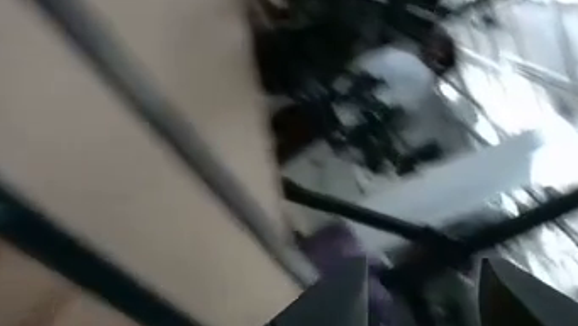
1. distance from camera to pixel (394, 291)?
32 in.
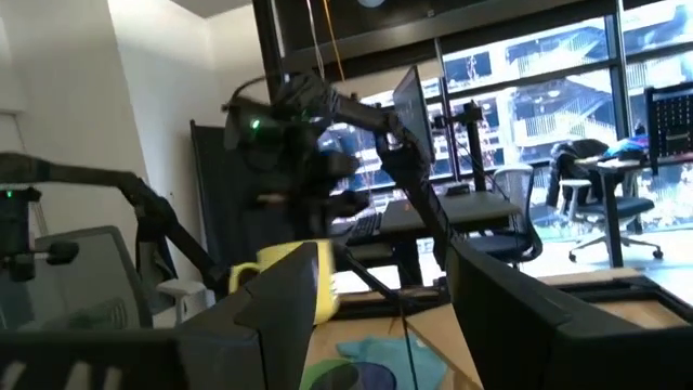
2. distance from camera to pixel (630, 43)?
134 in.
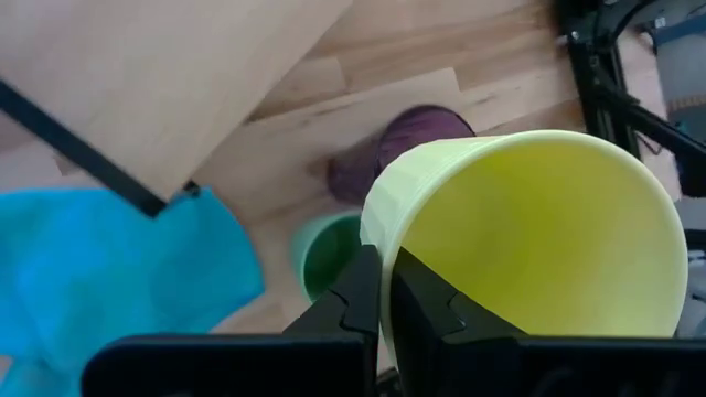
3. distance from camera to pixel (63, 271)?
12 in.
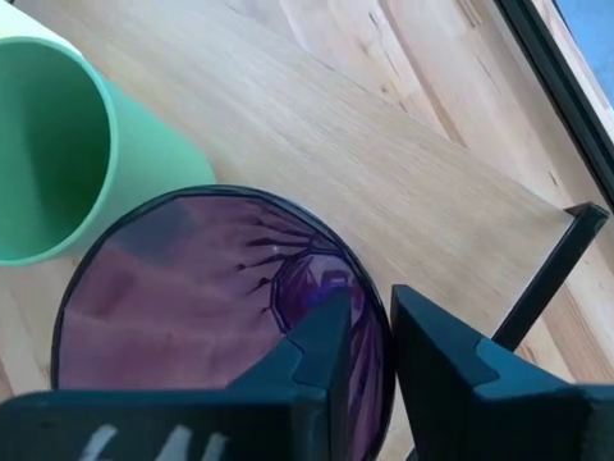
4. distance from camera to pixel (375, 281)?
10 in.
